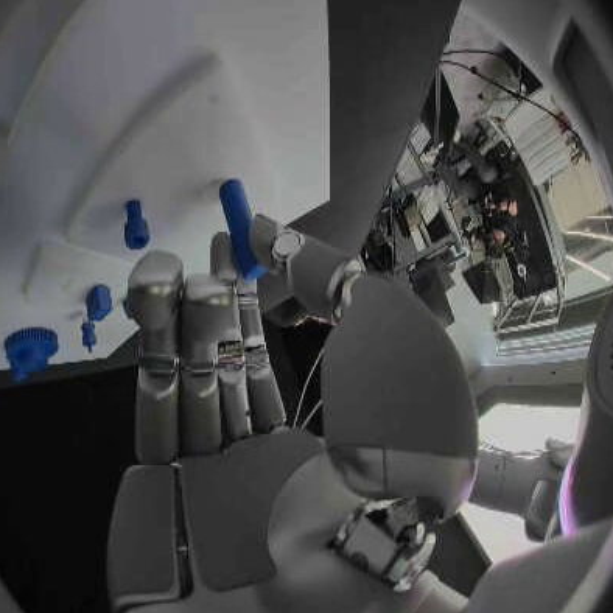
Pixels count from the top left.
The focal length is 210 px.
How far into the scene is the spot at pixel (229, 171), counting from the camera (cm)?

10.9cm.

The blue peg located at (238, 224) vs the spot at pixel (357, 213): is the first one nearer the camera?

Yes.

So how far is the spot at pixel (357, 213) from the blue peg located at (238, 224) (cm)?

22.1cm.

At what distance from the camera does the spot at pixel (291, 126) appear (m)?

0.105m.

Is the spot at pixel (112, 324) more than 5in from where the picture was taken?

Yes.

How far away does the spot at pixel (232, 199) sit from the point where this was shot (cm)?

11.1cm.

